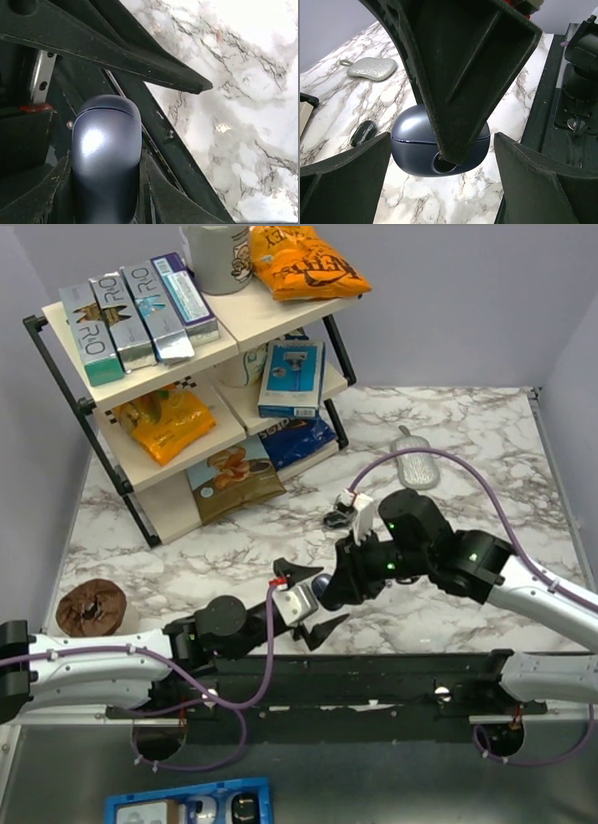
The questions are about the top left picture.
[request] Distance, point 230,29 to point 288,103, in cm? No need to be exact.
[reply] 9 centimetres
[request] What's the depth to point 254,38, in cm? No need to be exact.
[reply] 31 centimetres
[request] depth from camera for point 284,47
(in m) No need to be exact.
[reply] 0.30 metres
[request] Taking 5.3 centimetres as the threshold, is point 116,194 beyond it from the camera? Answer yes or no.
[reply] yes
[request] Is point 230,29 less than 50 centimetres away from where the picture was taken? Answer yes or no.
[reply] yes
